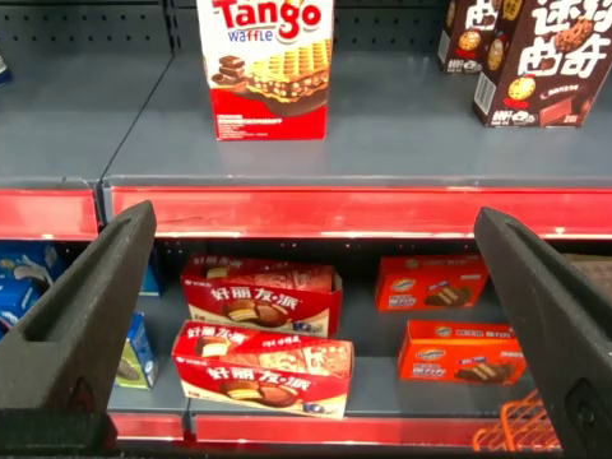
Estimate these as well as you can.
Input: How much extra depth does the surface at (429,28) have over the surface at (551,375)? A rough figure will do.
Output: 415 mm
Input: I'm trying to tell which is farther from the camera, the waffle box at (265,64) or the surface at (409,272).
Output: The surface at (409,272)
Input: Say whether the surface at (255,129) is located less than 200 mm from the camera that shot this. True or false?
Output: False
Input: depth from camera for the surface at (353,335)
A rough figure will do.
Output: 689 mm
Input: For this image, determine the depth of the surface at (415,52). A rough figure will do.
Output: 520 mm
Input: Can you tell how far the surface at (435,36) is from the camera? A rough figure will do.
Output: 510 mm
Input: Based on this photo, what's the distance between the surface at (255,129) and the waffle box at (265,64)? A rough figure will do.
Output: 56 mm
